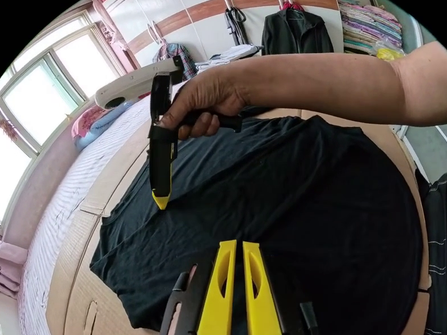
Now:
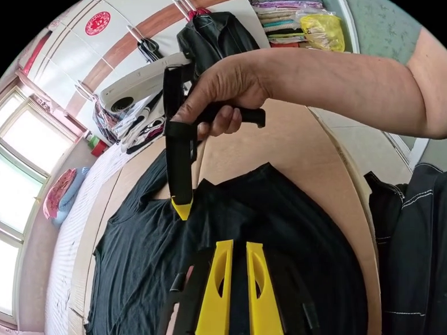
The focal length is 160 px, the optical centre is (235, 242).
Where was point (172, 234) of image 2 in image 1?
[285, 136]
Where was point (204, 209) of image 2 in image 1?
[317, 131]
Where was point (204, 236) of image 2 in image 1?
[317, 145]
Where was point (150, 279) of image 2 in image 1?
[253, 160]
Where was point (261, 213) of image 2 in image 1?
[359, 148]
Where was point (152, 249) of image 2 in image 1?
[254, 144]
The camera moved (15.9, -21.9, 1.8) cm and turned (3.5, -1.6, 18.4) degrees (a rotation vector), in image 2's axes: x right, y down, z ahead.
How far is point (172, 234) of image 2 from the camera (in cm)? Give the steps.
Same point in image 1: (285, 136)
Lens distortion: too large to triangulate
Depth by eye ≈ 28.5 cm
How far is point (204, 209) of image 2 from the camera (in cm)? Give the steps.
Same point in image 1: (317, 131)
Lens distortion: too large to triangulate
Depth by eye ≈ 27.3 cm
